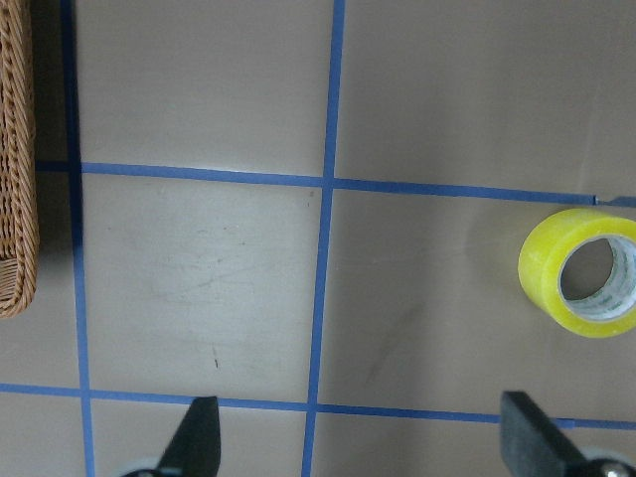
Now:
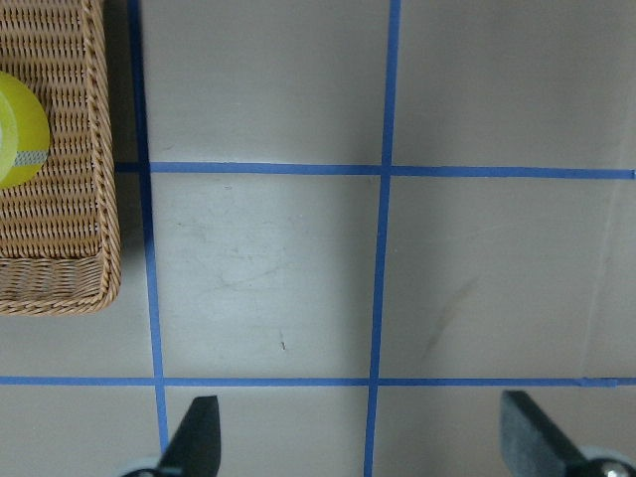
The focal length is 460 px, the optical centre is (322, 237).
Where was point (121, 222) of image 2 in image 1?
[46, 223]
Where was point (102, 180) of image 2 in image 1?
[17, 179]
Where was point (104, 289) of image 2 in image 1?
[17, 295]
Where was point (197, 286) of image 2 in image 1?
[126, 295]
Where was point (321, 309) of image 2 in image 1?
[257, 326]
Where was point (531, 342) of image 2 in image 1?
[481, 374]
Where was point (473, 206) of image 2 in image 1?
[420, 225]
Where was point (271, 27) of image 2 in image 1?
[209, 27]
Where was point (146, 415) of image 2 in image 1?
[71, 429]
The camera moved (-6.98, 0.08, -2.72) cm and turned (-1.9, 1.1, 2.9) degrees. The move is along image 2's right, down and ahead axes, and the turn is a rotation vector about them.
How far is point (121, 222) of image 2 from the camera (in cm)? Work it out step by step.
Match in image 1: (46, 223)
Lens distortion: small
Without the rotation = (46, 223) rotated by (1.9, -1.1, -2.9) degrees = (33, 222)
Disparity in x = 33 - 121 = -88 px
Pixels from centre = 33 - 322 = -289 px
Depth = (focal length * move right - pixels from centre * move ahead) / disparity = (460 * (-6.98) - (-289) * (-2.72)) / (-88) = (-3210.8 - 786.08) / (-88) = -3996.88 / (-88) = 45.4 cm
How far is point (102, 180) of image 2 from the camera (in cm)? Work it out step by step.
Match in image 1: (17, 179)
Lens distortion: small
Without the rotation = (17, 179) rotated by (1.9, -1.1, -2.9) degrees = (0, 179)
Disparity in x = 0 - 102 = -102 px
Pixels from centre = 0 - 322 = -322 px
Depth = (focal length * move right - pixels from centre * move ahead) / disparity = (460 * (-6.98) - (-322) * (-2.72)) / (-102) = (-3210.8 - 875.84) / (-102) = -4086.64 / (-102) = 40.1 cm
